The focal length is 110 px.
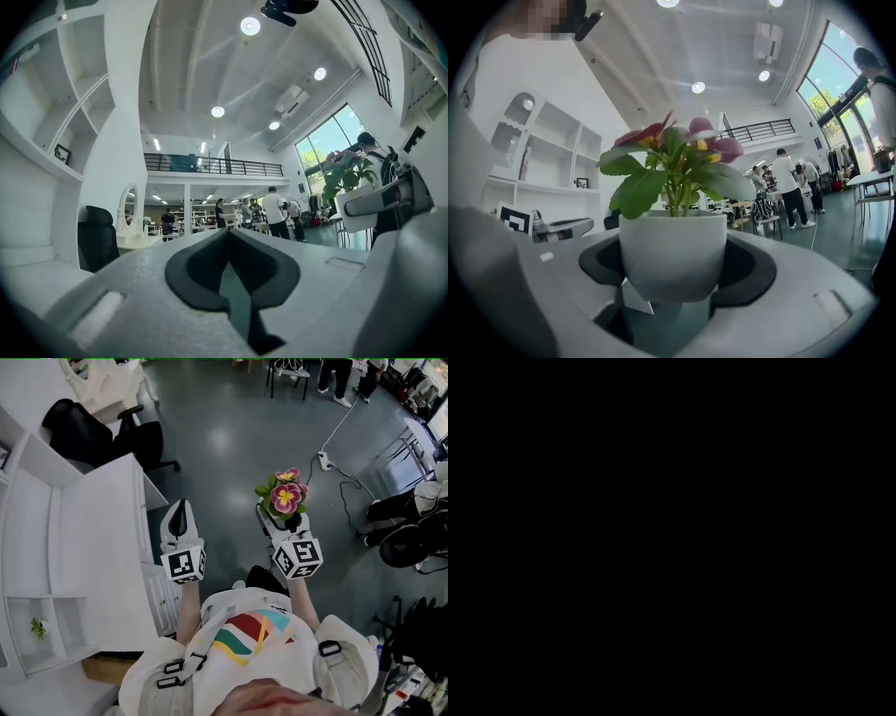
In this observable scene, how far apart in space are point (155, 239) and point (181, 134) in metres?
4.84

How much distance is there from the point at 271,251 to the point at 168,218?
481.2 centimetres

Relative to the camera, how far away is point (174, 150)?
205.51 inches

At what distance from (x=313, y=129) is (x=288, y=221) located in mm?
4468

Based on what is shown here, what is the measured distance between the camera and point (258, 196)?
575.1 centimetres

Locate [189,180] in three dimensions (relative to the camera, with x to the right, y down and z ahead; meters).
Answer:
(-1.270, 0.045, 4.027)

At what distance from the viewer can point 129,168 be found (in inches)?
53.23

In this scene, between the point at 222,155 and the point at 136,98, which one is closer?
the point at 136,98

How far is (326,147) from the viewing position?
374.4 centimetres

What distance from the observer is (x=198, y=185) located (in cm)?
422.7

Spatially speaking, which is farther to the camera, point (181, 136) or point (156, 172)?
point (181, 136)

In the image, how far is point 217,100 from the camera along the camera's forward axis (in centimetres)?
387.8

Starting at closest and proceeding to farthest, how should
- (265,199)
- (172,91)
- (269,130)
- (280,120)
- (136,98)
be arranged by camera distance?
(136,98)
(265,199)
(172,91)
(280,120)
(269,130)

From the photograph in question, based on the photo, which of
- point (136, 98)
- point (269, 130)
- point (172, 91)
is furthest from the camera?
point (269, 130)

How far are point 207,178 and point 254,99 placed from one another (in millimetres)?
3775

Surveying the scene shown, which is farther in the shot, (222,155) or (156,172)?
(222,155)

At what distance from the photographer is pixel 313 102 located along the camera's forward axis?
3328 mm

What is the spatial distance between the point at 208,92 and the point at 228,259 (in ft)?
16.27

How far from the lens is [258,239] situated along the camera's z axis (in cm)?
8.2

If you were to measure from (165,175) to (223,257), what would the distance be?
4290mm

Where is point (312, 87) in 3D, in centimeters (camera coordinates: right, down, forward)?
(357.1, -369.5, 289.1)

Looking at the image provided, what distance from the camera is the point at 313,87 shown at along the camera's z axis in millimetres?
2883

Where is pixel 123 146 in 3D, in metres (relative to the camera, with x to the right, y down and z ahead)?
(-1.306, -0.413, 1.123)
